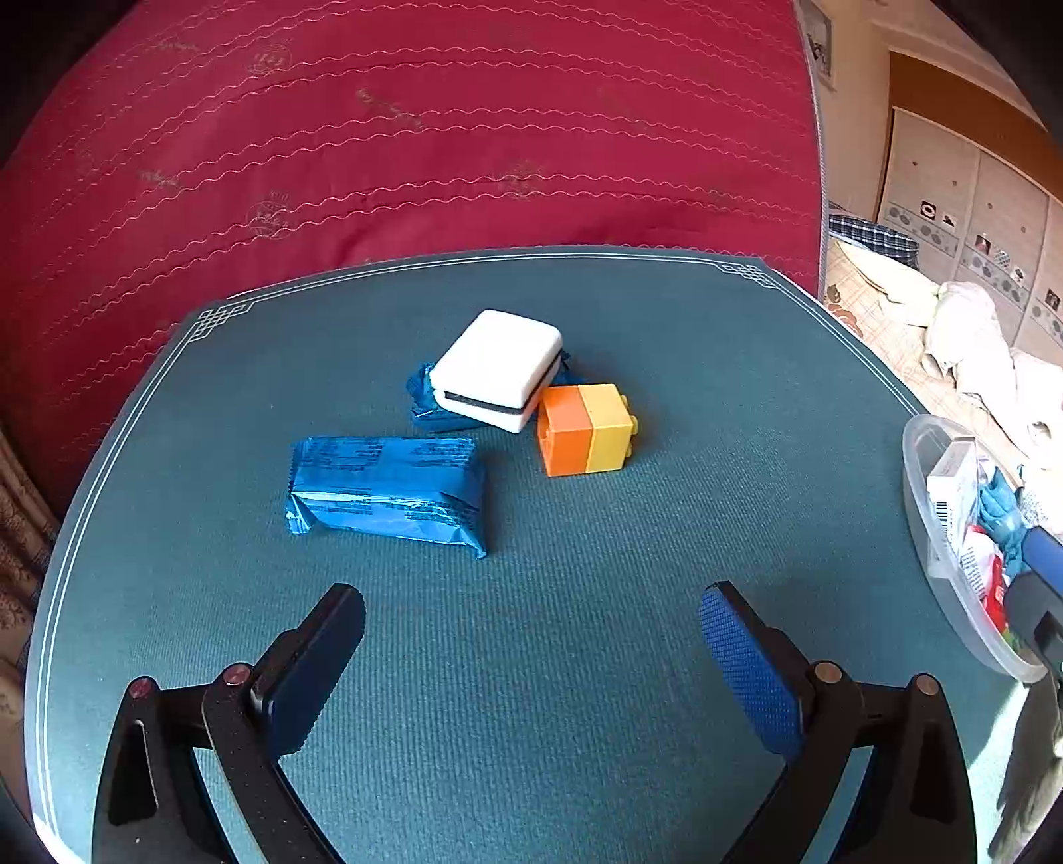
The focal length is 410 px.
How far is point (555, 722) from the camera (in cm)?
12.6
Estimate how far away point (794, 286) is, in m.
0.428
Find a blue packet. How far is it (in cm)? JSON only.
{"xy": [386, 489], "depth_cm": 16.3}
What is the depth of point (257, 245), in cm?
36.3
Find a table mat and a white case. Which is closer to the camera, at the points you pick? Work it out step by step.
Table mat: at (598, 665), depth ≈ 14.1 cm
White case: at (499, 366), depth ≈ 18.1 cm
Compare the depths: 14.1 < 18.1
Closer to the camera: table mat
